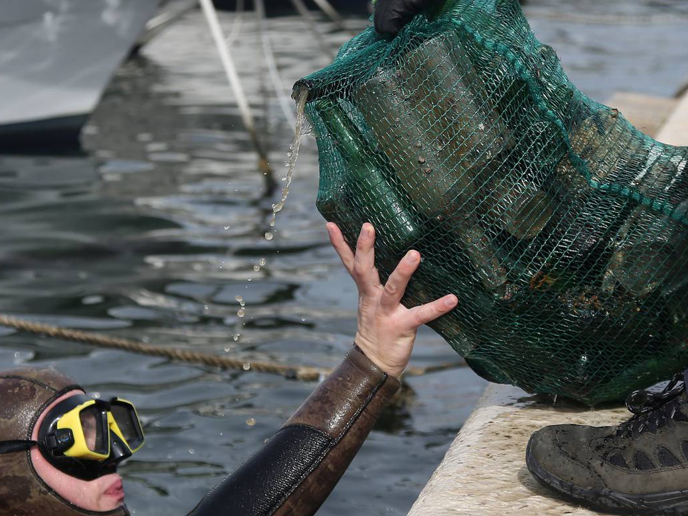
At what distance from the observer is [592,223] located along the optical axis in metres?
2.63

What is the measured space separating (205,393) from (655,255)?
322 cm

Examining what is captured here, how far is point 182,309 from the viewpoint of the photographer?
6598 millimetres

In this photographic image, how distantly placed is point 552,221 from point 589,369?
42 centimetres

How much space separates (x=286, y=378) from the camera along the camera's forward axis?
5.65 meters

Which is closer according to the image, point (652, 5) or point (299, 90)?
point (299, 90)

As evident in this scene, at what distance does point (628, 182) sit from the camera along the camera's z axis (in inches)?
105

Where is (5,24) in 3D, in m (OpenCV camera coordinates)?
(-2.57, -1.78, 9.74)

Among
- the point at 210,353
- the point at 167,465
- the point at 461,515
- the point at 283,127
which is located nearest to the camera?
the point at 461,515

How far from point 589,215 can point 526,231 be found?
0.15m

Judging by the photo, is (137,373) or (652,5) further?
(652,5)

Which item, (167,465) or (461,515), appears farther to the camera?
(167,465)

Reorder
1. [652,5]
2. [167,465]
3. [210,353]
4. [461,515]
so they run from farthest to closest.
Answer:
1. [652,5]
2. [210,353]
3. [167,465]
4. [461,515]

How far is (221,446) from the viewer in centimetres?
505

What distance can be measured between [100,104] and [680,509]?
405 inches

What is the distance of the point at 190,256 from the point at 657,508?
5.27 meters

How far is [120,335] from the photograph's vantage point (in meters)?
6.20

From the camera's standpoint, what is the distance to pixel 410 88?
2509mm

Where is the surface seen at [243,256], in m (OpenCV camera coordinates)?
(-0.58, -0.01, 7.45)

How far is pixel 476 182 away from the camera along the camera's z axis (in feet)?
8.26

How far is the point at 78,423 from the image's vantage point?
268 cm

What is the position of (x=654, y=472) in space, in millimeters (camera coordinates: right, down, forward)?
(582, 401, 2406)

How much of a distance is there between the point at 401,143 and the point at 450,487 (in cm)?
71
